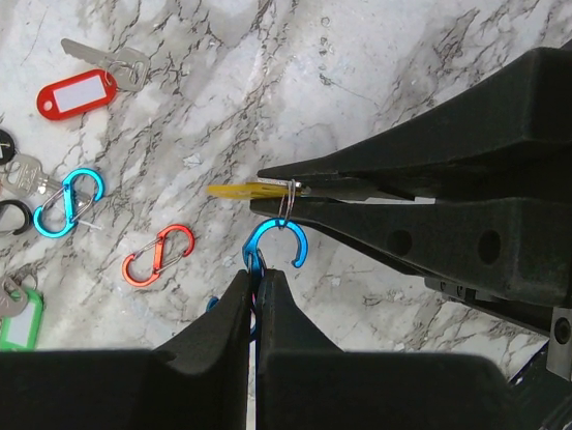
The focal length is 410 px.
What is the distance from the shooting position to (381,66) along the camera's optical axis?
0.265 m

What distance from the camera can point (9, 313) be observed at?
248 mm

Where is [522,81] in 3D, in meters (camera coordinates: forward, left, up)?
(0.089, -0.051, 0.029)

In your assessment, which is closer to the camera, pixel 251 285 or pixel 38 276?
pixel 251 285

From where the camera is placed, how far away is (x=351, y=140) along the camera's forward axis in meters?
0.267

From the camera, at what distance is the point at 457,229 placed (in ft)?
0.334

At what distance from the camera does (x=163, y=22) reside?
248 millimetres

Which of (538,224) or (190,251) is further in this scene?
(190,251)

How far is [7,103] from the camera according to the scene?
0.242 meters

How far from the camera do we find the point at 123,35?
246 mm

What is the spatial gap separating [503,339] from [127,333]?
0.264m

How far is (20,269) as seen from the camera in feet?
0.821

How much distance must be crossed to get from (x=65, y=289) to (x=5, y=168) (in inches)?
3.25

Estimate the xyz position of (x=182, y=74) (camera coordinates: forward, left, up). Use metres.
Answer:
(0.252, 0.064, 0.087)

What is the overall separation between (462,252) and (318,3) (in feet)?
0.700

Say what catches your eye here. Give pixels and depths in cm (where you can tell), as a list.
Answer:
- green-tagged key [20, 320]: 25.0 cm
- yellow key tag [236, 191]: 17.1 cm
- red-tagged key [77, 91]: 24.4 cm
- red carabiner [157, 255]: 25.3 cm
- blue carabiner [300, 236]
- marble table [411, 37]: 26.6 cm

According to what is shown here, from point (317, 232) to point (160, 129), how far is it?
0.119 meters

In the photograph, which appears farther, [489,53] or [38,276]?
[489,53]
